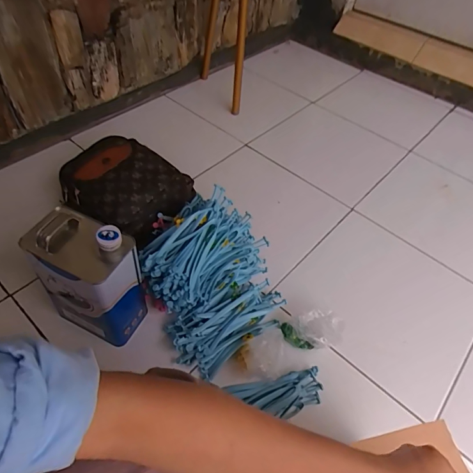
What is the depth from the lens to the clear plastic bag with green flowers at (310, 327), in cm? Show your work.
Opposite edges: (286, 341), (341, 320)
Real span across the line of sight ≈ 12.3 cm
Span in the image = sqrt((341 - 286)^2 + (341 - 320)^2) = 59 px
Focal length ≈ 360 px
Distance = focal length * real span / span in the image = 360 * 12.3 / 59 = 75.1 cm
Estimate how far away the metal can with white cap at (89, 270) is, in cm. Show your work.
Opposite edges: (19, 239), (147, 310)
Real span across the line of sight ≈ 27.0 cm
Span in the image = sqrt((147 - 19)^2 + (310 - 239)^2) = 146 px
Distance = focal length * real span / span in the image = 360 * 27.0 / 146 = 66.6 cm
